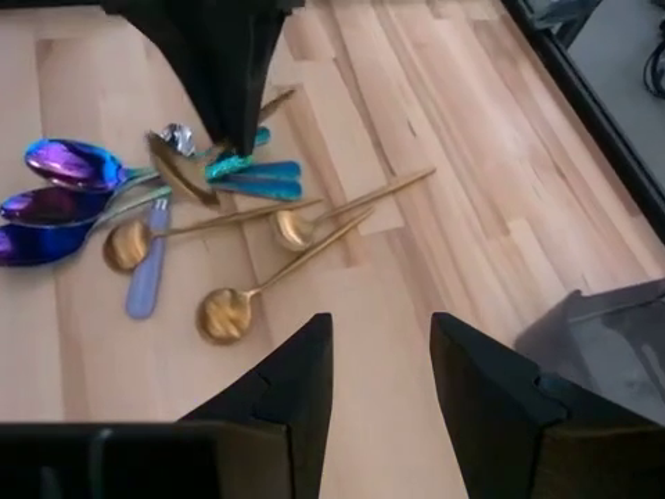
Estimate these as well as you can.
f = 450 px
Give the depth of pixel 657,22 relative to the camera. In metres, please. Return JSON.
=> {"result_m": 2.136}
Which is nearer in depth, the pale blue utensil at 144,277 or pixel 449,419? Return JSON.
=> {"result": "pixel 449,419"}
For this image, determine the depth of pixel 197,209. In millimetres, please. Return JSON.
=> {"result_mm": 365}
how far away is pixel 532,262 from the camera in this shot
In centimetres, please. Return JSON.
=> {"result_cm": 39.3}
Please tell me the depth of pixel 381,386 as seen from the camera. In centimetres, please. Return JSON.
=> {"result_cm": 32.3}
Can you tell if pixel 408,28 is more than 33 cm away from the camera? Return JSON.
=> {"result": true}
